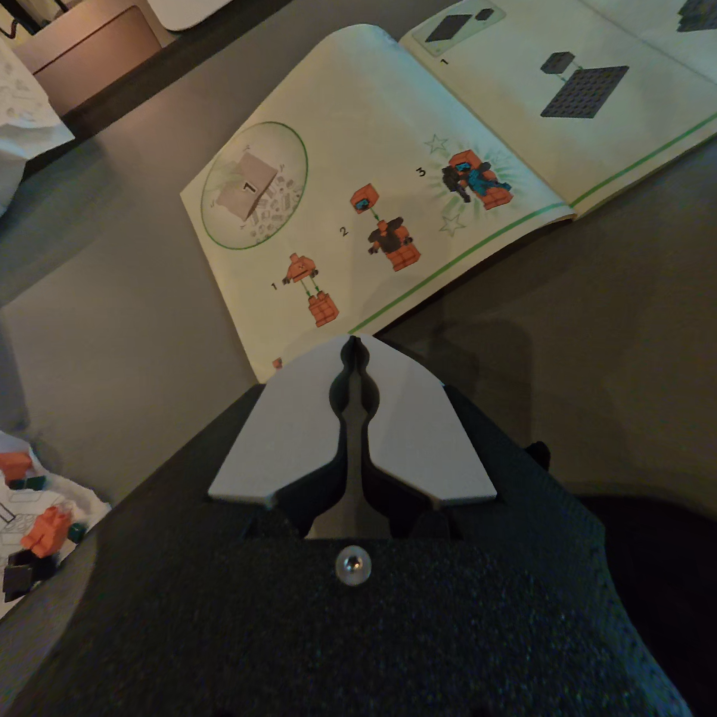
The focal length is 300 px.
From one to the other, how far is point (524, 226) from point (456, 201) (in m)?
0.034

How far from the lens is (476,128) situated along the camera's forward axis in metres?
0.164

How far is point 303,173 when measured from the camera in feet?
0.599

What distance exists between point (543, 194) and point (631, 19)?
0.459 feet

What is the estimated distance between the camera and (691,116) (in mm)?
157

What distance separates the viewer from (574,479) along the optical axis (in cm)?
13.2

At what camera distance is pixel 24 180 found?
0.854ft

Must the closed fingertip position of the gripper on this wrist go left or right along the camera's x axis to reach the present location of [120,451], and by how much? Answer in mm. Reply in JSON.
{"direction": "left", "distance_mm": 140}

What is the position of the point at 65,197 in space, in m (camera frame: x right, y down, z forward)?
(-0.238, -0.131, 0.245)

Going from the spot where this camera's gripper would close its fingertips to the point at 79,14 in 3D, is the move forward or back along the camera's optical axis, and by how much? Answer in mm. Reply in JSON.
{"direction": "forward", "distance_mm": 167}

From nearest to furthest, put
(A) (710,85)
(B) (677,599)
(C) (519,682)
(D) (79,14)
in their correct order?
(C) (519,682) < (B) (677,599) < (A) (710,85) < (D) (79,14)

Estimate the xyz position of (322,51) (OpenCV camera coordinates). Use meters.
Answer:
(-0.023, -0.191, 0.187)

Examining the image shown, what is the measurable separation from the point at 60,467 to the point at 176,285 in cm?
13.2

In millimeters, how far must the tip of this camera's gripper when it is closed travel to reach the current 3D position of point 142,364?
145

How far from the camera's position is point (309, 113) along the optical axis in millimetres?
185

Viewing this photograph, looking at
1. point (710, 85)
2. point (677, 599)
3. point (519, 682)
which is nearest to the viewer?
point (519, 682)

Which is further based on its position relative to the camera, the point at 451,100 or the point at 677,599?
the point at 451,100

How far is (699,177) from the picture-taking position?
152 mm

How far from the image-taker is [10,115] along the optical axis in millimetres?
239

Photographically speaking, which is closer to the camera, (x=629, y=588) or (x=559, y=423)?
(x=629, y=588)

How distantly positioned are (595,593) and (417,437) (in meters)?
0.041

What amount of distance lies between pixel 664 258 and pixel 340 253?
16.0 centimetres

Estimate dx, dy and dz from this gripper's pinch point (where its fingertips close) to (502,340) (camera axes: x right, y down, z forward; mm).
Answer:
(74, 0, 8)

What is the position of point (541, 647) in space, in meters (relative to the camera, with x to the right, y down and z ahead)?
(0.025, 0.040, 0.041)

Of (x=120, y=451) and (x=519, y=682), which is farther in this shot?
(x=120, y=451)

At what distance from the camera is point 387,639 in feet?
0.136

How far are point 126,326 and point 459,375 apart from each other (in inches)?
8.41
